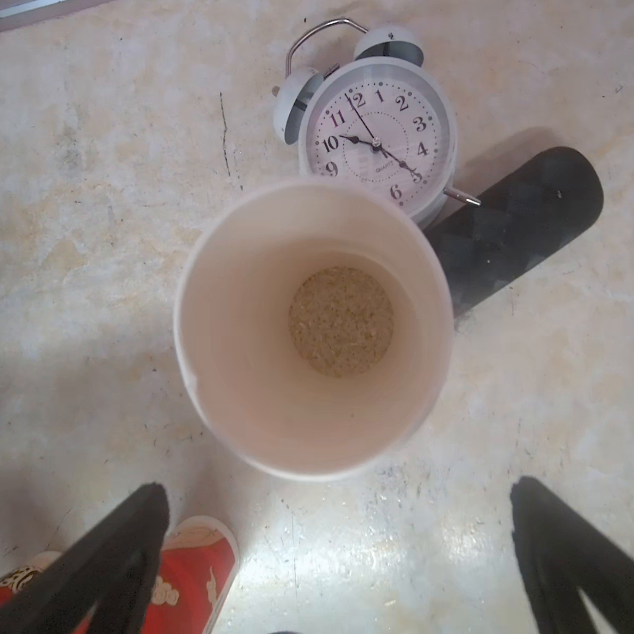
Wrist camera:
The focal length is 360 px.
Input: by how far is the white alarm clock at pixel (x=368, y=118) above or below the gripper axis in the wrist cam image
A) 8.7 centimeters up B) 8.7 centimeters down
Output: A
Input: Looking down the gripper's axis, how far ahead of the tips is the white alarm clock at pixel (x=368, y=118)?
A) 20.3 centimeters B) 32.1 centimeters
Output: A
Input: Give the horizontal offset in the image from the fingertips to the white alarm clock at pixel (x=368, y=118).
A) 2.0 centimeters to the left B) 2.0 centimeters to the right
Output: B
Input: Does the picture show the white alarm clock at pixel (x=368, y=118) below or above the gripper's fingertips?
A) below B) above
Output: B
